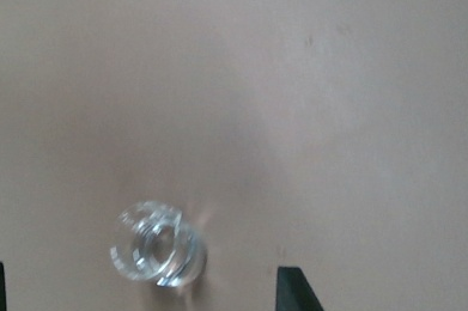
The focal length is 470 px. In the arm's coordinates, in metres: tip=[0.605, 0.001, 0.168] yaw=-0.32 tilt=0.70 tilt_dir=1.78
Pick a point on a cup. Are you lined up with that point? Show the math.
Cup: at (158, 244)
Where the gripper would land if it went straight down: (258, 304)
Error right in the picture ≈ -0.072 m
Error up in the picture ≈ 0.045 m
Picture right, in the arm's axes = (cos(yaw), sin(yaw)) = (cos(-0.32), sin(-0.32)) = (0.949, -0.315)
Picture up, in the arm's axes = (-sin(yaw), cos(yaw)) = (0.315, 0.949)
Move = error right · picture right + error up · picture up = -0.072 · (0.949, -0.315) + 0.045 · (0.315, 0.949) = (-0.054, 0.065) m
Goal = tip + move = (0.605, 0.001) + (-0.054, 0.065) = (0.551, 0.066) m
Distance to move = √((-0.054)² + 0.065²) = 0.085 m
Lined up (within 0.02 m)? 0.085 ≥ 0.02, so no
